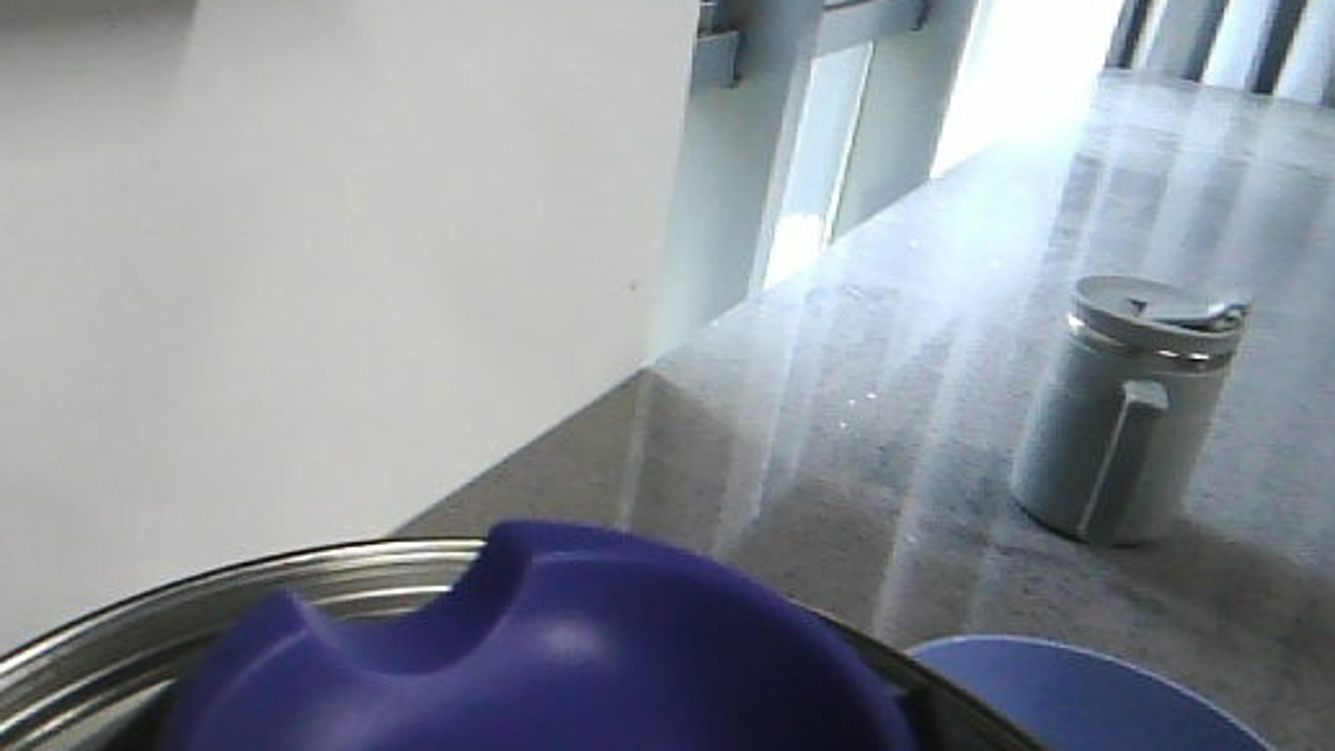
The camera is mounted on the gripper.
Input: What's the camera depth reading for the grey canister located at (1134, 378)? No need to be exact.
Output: 64 cm
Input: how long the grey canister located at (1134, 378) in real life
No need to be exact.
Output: 14 cm
